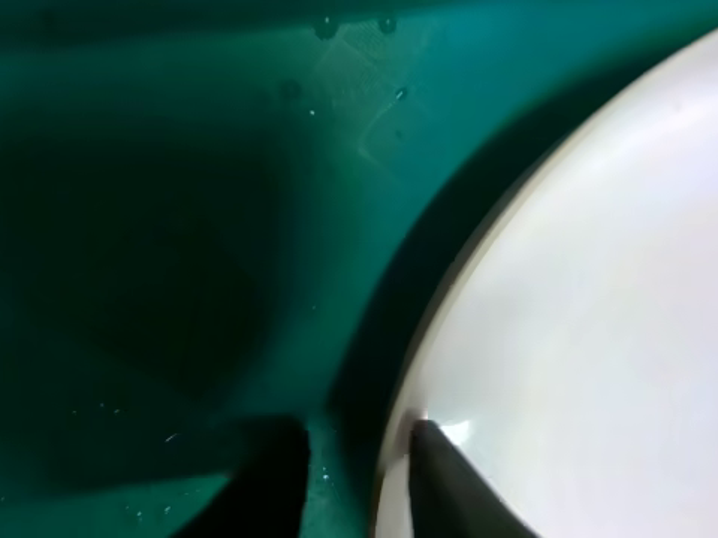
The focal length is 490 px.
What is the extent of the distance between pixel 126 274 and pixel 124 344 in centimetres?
1.3

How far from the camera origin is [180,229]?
82mm

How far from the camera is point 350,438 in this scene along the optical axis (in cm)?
10.0

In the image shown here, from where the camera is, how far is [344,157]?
86mm

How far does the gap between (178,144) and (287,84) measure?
0.020m

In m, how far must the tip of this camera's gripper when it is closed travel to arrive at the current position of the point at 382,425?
0.009

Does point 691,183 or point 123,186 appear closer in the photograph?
point 123,186

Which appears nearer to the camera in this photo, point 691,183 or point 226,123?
point 226,123

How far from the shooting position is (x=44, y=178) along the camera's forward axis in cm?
7.6

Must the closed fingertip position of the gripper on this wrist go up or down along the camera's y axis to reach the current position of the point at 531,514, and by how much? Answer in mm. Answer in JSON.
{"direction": "down", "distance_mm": 25}

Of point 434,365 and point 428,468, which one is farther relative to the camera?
point 434,365

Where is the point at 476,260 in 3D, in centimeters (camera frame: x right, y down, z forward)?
(2.3, -0.2, 9.6)

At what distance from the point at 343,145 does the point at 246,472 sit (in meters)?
0.055

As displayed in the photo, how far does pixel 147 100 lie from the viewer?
0.076 m

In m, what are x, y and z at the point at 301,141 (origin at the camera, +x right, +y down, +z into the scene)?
(-0.010, -0.022, 0.084)

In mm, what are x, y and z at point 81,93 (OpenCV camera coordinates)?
(-43, -27, 74)

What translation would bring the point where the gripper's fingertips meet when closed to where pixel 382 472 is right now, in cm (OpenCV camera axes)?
(0.6, 0.8, 0.4)

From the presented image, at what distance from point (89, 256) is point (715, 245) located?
13.2 cm

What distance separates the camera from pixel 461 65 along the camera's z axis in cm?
8.7

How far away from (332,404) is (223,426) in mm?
21

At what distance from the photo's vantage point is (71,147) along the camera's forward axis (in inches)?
2.98

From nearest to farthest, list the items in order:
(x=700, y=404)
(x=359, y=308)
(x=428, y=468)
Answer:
(x=428, y=468) → (x=359, y=308) → (x=700, y=404)

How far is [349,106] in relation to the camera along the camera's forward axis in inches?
3.30

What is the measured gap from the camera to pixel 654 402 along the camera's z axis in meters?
0.119

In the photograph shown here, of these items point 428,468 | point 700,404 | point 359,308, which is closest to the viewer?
point 428,468

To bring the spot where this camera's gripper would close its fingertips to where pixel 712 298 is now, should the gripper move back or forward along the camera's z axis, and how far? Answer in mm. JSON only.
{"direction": "forward", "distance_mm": 21}

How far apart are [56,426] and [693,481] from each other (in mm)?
154
